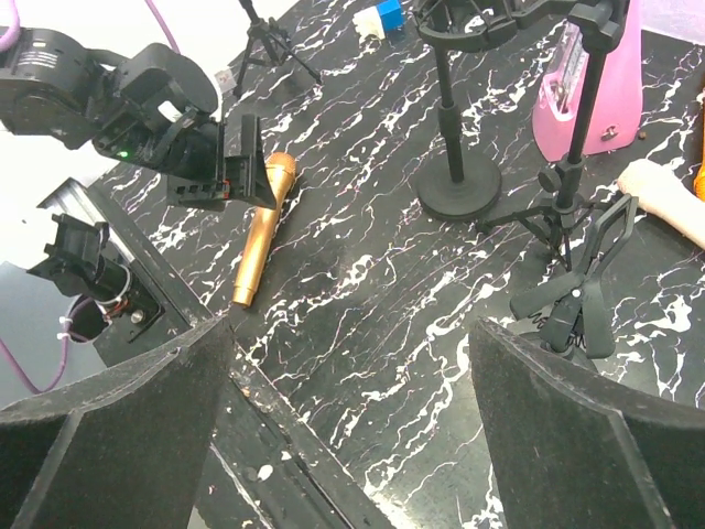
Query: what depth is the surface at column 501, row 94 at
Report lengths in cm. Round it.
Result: It's 62 cm away.
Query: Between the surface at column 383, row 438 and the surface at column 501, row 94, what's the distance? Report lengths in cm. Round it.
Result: roughly 50 cm
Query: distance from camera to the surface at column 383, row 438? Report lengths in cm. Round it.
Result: Roughly 46 cm.
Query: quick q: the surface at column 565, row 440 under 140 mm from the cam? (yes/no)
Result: yes
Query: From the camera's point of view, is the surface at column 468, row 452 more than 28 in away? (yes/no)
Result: no
